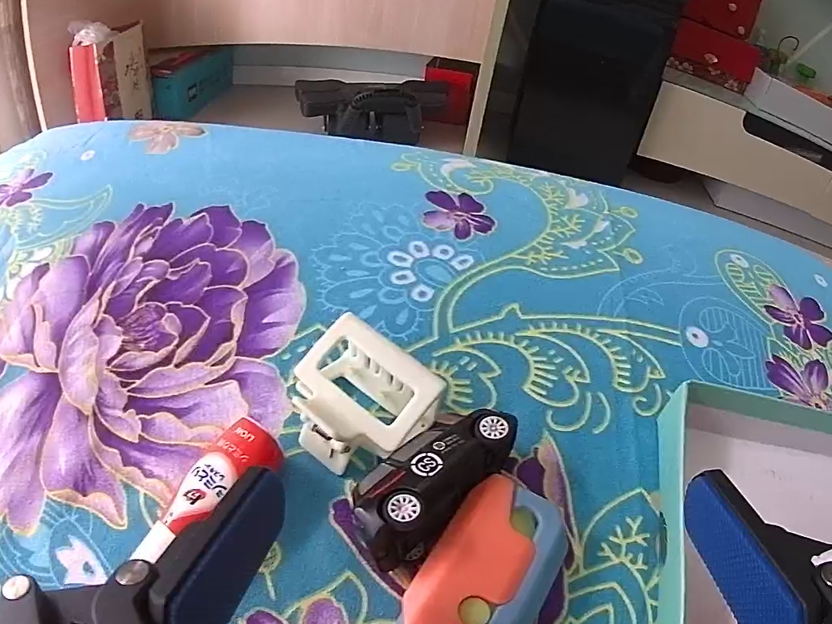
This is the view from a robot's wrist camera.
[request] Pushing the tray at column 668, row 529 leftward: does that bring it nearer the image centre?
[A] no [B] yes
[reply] [B] yes
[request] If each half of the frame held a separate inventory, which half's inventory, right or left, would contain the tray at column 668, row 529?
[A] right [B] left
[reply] [A] right
